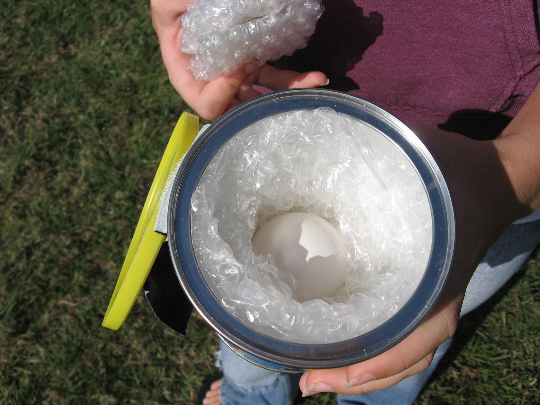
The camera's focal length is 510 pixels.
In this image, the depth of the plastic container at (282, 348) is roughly 0.230 metres.
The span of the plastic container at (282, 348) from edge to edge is 0.134 metres.
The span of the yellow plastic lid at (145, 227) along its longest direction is 0.125 metres.
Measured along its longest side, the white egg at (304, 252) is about 0.055 metres.
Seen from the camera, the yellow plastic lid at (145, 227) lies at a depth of 0.293 metres.
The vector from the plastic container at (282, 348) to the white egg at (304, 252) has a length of 0.071 metres.
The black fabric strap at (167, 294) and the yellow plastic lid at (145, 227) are 0.043 metres apart.
